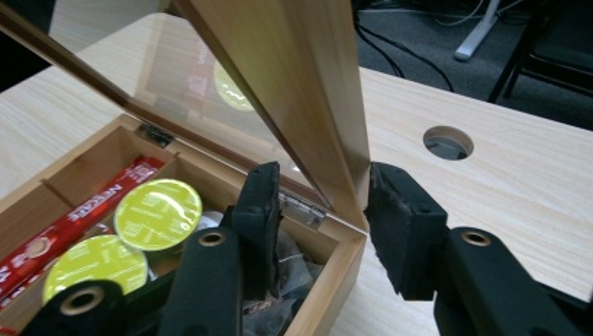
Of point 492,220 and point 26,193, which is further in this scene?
point 492,220

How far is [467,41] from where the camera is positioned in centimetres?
153.9

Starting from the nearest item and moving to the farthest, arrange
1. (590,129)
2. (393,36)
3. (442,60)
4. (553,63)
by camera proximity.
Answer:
(553,63) < (590,129) < (442,60) < (393,36)

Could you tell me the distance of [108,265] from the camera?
186mm

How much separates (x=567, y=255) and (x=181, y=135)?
0.314 meters

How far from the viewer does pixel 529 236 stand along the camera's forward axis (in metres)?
0.257

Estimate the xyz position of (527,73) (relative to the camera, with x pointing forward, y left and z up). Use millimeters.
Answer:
(847, -626, 258)

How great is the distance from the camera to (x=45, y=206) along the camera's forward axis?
0.765 feet

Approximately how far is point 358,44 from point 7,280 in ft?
5.563

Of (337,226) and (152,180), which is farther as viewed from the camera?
(152,180)

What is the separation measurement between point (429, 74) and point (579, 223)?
1.334 meters

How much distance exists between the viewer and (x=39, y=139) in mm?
367

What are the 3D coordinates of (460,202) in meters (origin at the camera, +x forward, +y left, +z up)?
(0.281, -0.147, -0.031)

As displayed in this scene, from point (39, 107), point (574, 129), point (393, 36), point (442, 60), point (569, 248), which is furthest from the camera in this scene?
point (393, 36)

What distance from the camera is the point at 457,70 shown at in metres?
1.456

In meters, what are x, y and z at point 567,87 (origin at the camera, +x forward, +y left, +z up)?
(0.797, -0.692, 0.206)

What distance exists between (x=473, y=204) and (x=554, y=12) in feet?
3.156

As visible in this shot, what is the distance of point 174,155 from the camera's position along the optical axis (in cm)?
23.4

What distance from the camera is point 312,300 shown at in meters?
0.163

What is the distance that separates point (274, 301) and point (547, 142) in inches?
12.62

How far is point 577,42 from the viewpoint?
79.1 cm
